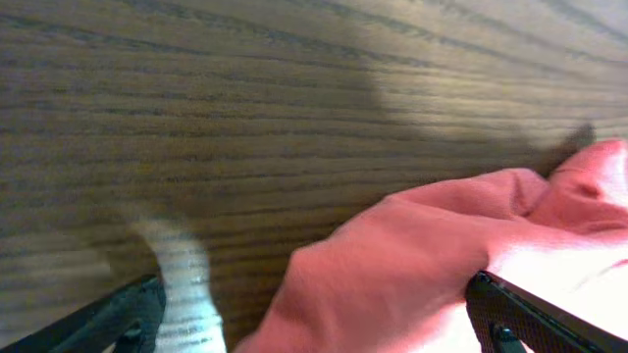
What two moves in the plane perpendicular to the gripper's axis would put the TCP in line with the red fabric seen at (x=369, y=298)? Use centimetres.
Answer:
right by 1.7 / down by 0.1
